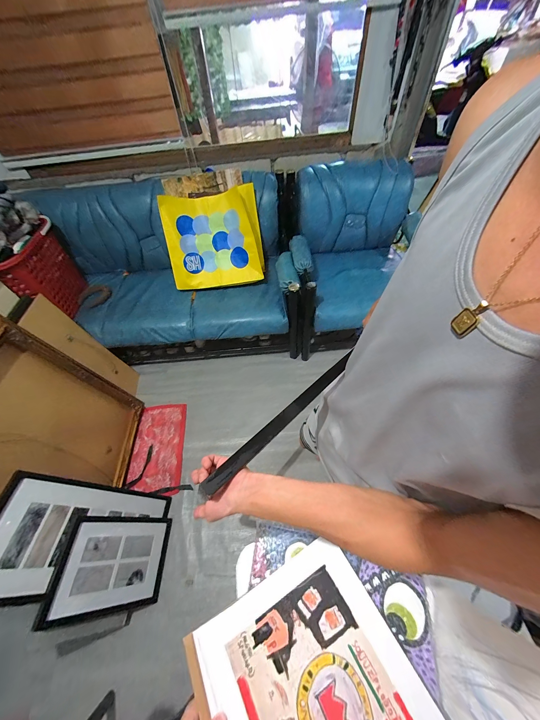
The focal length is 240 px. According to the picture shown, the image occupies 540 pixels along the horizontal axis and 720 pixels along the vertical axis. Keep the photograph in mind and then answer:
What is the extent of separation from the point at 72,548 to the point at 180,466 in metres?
0.50

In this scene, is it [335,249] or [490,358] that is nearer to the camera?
[490,358]

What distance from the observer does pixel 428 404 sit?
0.690 ft

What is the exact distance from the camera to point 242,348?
158.3 cm

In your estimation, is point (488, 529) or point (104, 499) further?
point (104, 499)

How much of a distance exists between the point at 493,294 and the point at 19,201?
1.90 metres

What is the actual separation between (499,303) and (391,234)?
164.6 cm

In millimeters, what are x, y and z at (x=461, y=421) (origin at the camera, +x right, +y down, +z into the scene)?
(140, 45, 179)

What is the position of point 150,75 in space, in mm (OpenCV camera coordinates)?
(-561, -1337, 1147)

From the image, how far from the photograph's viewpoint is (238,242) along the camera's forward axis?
133.0 centimetres

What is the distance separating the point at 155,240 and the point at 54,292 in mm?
613

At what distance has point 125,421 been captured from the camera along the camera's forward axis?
1330 millimetres

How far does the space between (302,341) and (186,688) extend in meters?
1.51

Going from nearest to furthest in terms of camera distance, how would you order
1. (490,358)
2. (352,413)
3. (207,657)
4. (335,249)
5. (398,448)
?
(490,358) → (398,448) → (352,413) → (207,657) → (335,249)

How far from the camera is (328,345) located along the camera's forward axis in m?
1.58

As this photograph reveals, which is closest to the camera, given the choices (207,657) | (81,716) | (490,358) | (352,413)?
(490,358)

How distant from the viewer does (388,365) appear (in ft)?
0.87

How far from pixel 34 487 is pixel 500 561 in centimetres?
114.8

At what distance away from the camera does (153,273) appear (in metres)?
1.59

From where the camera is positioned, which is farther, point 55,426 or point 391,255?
point 391,255

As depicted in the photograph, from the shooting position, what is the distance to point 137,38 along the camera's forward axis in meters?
1.04

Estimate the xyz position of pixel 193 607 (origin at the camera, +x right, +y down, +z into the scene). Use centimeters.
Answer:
(-29.7, 96.1, 94.7)

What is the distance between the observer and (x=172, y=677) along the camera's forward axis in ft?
2.78
